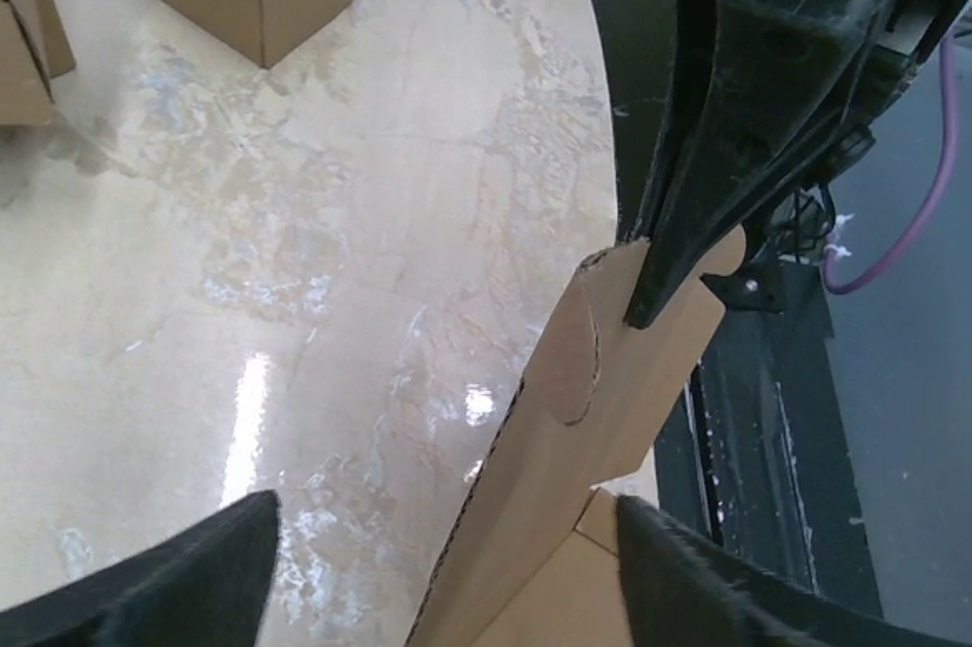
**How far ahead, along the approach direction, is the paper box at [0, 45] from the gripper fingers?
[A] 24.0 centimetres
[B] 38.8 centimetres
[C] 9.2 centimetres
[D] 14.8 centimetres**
A

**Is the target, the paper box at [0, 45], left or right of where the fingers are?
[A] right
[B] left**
B

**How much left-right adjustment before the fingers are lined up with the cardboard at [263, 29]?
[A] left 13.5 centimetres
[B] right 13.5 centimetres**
A

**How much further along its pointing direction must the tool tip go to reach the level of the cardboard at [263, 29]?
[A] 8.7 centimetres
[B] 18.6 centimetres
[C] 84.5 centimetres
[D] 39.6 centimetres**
D

